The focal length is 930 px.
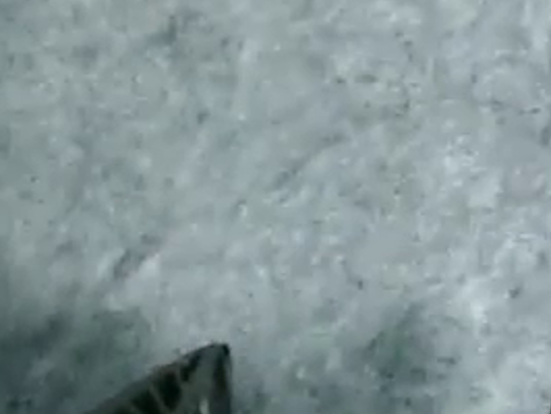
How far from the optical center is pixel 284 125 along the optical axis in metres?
0.162

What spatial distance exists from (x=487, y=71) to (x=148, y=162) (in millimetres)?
61

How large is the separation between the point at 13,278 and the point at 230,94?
0.158ft

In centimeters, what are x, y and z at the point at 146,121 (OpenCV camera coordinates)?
(-2.3, -1.5, 16.4)

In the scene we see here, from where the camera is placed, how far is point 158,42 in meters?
0.168

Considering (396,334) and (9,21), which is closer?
(396,334)

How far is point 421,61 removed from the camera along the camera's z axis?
16.4 cm

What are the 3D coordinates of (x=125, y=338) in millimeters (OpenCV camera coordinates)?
(-24, 21, 153)

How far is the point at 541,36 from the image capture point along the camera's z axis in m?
0.164

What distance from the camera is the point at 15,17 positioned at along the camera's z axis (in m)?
0.172

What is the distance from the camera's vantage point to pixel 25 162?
0.534 feet

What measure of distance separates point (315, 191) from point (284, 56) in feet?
0.085

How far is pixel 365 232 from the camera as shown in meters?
0.155

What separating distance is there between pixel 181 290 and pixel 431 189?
0.148 feet

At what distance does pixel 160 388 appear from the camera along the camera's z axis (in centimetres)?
11.7

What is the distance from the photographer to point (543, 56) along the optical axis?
0.163m

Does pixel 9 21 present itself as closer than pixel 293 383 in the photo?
No

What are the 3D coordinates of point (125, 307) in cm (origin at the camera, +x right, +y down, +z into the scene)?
(-2.5, 1.6, 15.4)

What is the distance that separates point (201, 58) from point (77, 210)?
35 mm
